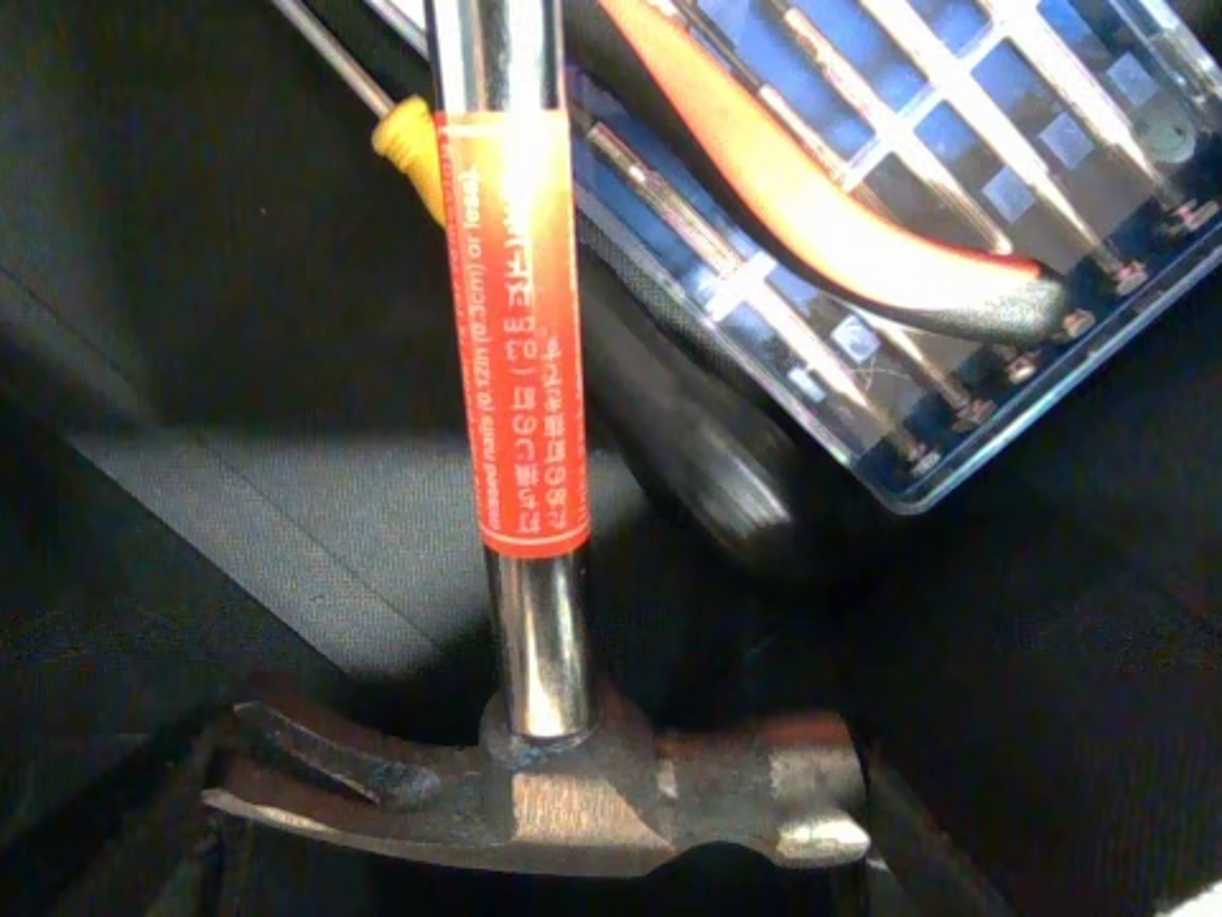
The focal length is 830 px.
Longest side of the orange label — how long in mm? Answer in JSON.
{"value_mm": 35}
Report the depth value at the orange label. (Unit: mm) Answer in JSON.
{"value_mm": 60}
